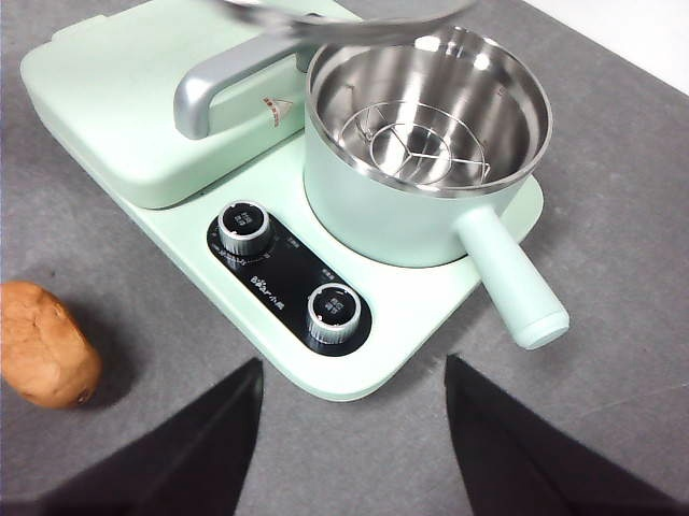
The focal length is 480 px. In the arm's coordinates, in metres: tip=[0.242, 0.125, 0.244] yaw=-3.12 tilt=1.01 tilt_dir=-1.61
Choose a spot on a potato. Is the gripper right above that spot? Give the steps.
Potato: pixel (43, 344)
Where the gripper would land: below the image
Offset right in the image ≈ -0.171 m
Offset up in the image ≈ 0.083 m
Image right, in the arm's axes = (cos(yaw), sin(yaw)) = (cos(-3.12), sin(-3.12)) = (-1.000, -0.022)
Image up, in the arm's axes = (-sin(yaw), cos(yaw)) = (0.022, -1.000)
Move = offset right * image right + offset up * image up = -0.171 * (-1.000, -0.022) + 0.083 * (0.022, -1.000) = (0.173, -0.079) m
New position = tip + move = (0.242, 0.125) + (0.173, -0.079) = (0.415, 0.046) m
Distance to move = sqrt(0.173^2 + (-0.079)^2) = 0.190 m
Lined up (within 0.02 m)? 0.190 >= 0.02, so no
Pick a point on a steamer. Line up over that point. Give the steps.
Steamer: pixel (425, 149)
Where the gripper would land: below the image
Offset right in the image ≈ 0.066 m
Offset up in the image ≈ 0.234 m
Image right, in the arm's axes = (cos(yaw), sin(yaw)) = (cos(-3.12), sin(-3.12)) = (-1.000, -0.022)
Image up, in the arm's axes = (-sin(yaw), cos(yaw)) = (0.022, -1.000)
Move = offset right * image right + offset up * image up = 0.066 * (-1.000, -0.022) + 0.234 * (0.022, -1.000) = (-0.061, -0.235) m
New position = tip + move = (0.242, 0.125) + (-0.061, -0.235) = (0.181, -0.110) m
Distance to move = sqrt((-0.061)^2 + (-0.235)^2) = 0.243 m
Already lined up (within 0.02 m)? 0.243 >= 0.02, so no
